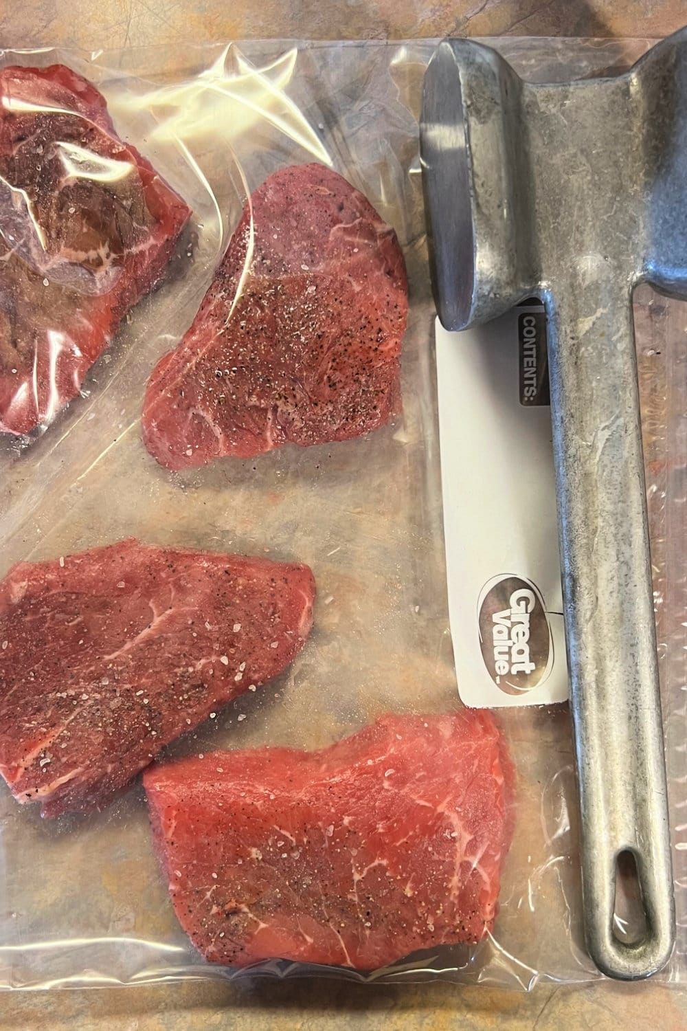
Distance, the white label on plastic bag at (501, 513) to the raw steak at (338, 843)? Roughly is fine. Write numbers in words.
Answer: Ten centimetres.
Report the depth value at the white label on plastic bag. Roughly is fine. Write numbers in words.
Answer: Twenty-eight centimetres.
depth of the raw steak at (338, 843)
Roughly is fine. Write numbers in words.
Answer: Twenty-eight centimetres.
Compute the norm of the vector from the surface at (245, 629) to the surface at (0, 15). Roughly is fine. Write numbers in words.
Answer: Twenty centimetres.
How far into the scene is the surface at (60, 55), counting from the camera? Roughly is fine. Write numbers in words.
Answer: Twenty-nine centimetres.
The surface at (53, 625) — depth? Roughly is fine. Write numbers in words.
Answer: Twenty-eight centimetres.
